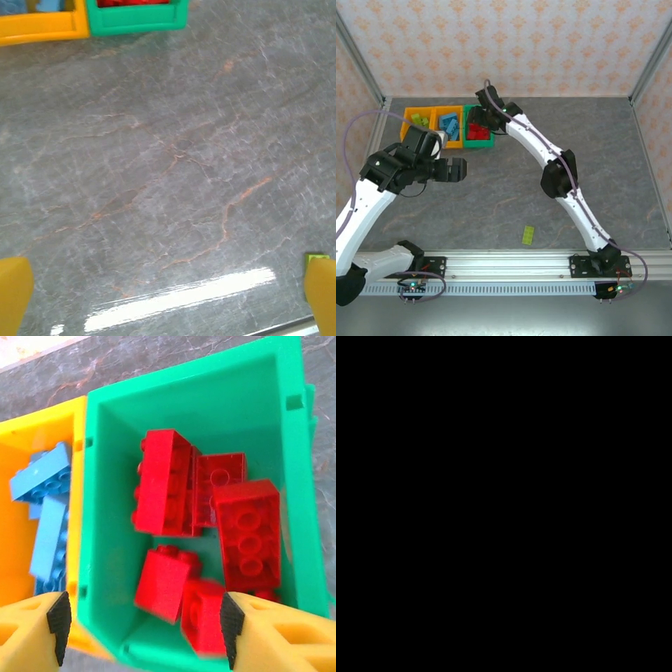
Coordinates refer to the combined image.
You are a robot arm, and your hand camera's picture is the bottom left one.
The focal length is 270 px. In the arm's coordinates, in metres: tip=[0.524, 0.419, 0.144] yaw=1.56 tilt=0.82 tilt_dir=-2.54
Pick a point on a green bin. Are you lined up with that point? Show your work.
Green bin: at (93, 511)
Spot straight below the gripper: (211, 585)
Offset right in the picture ≈ -0.057 m
Offset up in the picture ≈ 0.041 m
Picture right, in the arm's axes = (cos(yaw), sin(yaw)) = (cos(1.56), sin(1.56)) = (0.011, 1.000)
Picture up, in the arm's axes = (-sin(yaw), cos(yaw)) = (-1.000, 0.011)
Move = offset right × picture right + offset up × picture up = -0.057 × (0.011, 1.000) + 0.041 × (-1.000, 0.011) = (-0.042, -0.057) m
Goal = tip + move = (0.524, 0.419) + (-0.042, -0.057) = (0.482, 0.362) m
Length of the move = √((-0.042)² + (-0.057)²) = 0.071 m
Lined up (within 0.02 m)? 0.071 ≥ 0.02, so no
